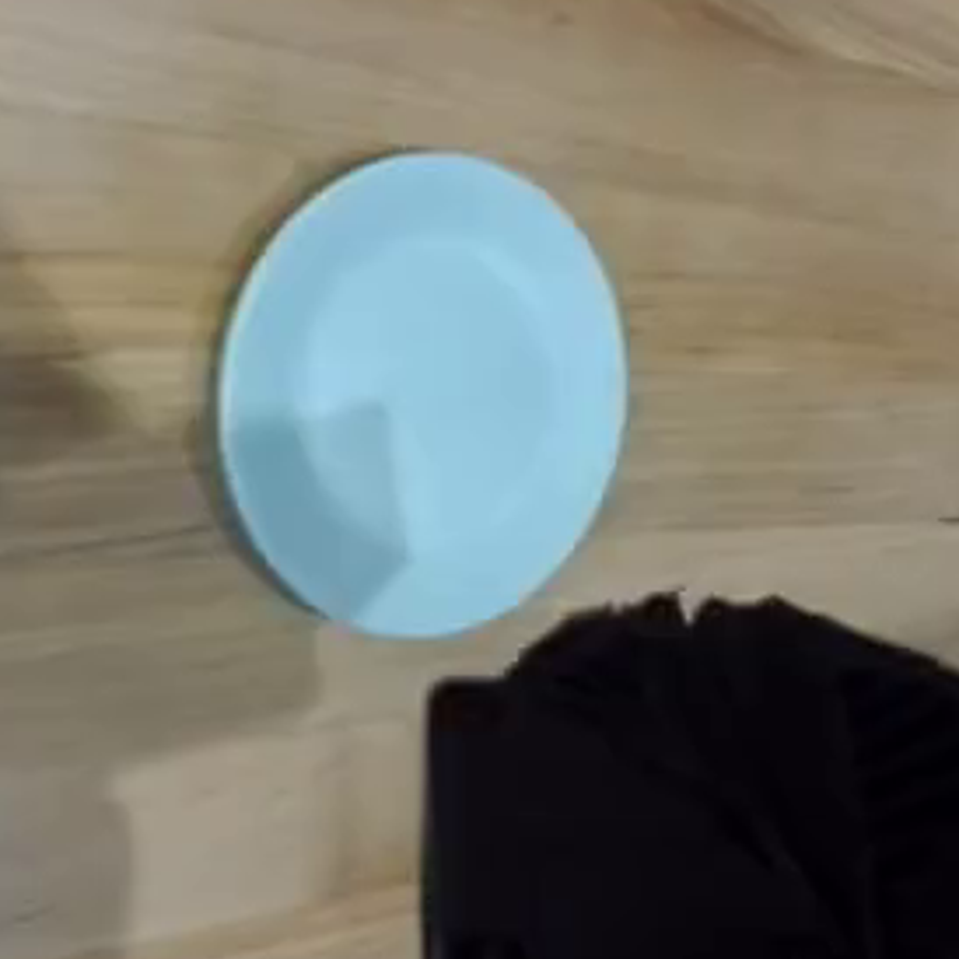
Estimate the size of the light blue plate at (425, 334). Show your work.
Physical size: about 11.2 cm
Edge pixels: (421, 155), (421, 635)
Apparent size = 635 - 155 = 480 px
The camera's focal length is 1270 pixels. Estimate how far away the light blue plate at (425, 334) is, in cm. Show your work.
Distance = focal length * physical size / apparent size = 1270 * 11.2 / 480 = 29.6 cm
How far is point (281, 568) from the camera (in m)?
0.287
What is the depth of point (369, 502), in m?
0.301
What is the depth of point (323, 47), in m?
0.278
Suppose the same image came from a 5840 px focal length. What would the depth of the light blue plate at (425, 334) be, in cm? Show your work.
Distance = focal length * physical size / apparent size = 5840 * 11.2 / 480 = 136.3 cm
